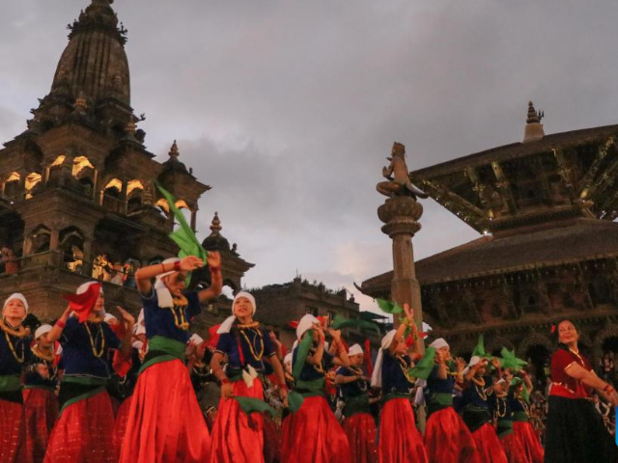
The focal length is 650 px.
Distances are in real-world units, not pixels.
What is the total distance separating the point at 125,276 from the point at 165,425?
2131 centimetres

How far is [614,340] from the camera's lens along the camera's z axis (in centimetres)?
1796

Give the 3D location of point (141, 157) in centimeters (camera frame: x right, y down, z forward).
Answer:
(-787, -347, 3036)

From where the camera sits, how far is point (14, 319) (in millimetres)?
6770

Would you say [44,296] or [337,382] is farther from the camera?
[44,296]

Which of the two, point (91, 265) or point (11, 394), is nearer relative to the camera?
point (11, 394)

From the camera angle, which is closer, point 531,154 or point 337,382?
point 337,382

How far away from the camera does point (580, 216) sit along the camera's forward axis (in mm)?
20543

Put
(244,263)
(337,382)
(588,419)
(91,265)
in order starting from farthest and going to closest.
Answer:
(244,263) → (91,265) → (337,382) → (588,419)

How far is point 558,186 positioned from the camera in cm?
2079

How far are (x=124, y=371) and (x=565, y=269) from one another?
45.2ft

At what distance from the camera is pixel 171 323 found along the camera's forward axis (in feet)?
18.7

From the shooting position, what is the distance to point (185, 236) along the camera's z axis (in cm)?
584

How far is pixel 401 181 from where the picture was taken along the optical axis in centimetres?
1380

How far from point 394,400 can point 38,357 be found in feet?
14.0

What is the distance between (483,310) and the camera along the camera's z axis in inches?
767

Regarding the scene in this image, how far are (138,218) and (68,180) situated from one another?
14.3ft

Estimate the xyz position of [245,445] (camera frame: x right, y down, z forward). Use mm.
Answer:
(-597, 2018, 6125)

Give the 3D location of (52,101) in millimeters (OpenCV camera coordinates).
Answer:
(-12244, -6202, 30743)

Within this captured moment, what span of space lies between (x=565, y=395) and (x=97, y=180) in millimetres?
25566

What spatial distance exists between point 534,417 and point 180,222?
12.8 metres

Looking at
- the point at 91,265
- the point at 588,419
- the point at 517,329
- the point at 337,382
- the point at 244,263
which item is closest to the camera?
the point at 588,419

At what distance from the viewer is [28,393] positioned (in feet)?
24.4
